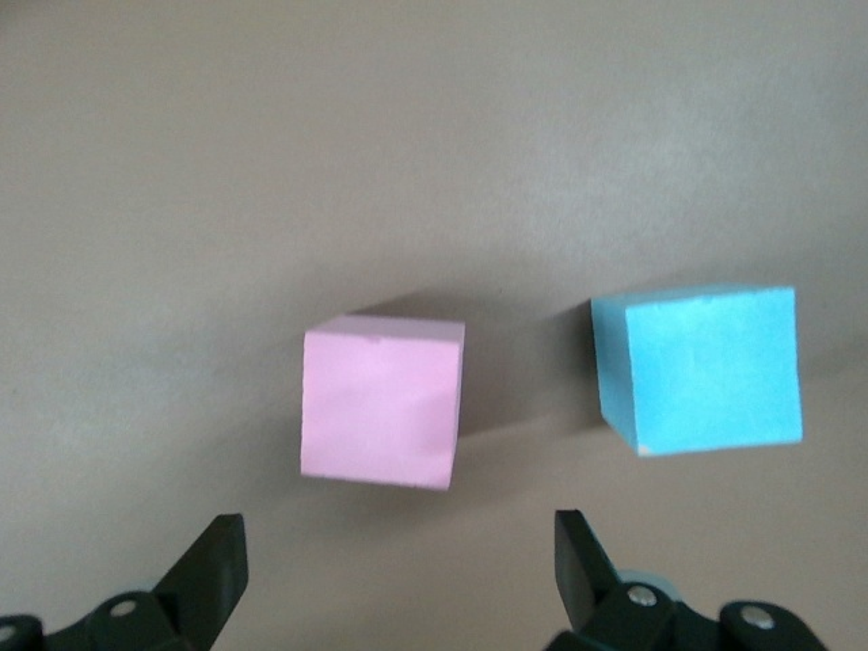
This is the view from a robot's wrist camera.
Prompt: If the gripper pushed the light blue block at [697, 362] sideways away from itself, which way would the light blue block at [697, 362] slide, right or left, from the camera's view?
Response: Right

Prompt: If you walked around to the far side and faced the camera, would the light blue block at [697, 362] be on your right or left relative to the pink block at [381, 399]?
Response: Left

